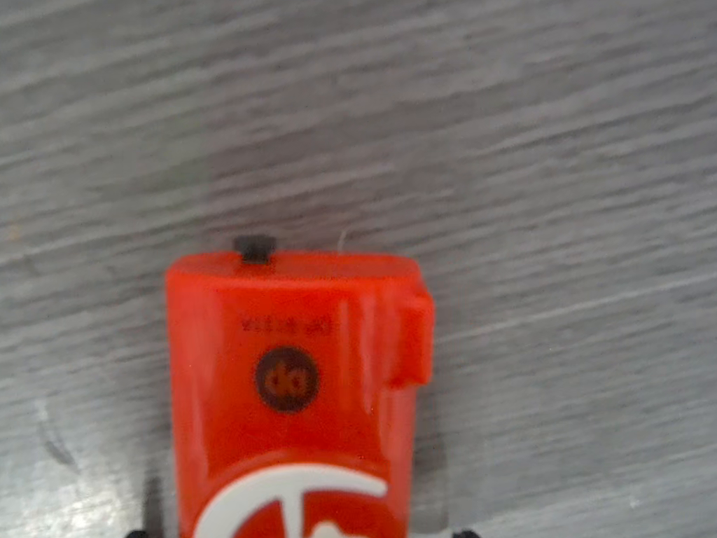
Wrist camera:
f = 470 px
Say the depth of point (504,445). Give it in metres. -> approx. 0.100 m
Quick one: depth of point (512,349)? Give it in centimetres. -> approx. 9.5 cm
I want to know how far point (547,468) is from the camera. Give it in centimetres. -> approx. 10.3 cm
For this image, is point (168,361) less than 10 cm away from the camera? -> yes
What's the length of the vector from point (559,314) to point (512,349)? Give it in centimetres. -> approx. 1.1 cm
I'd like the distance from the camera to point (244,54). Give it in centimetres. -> approx. 7.5 cm
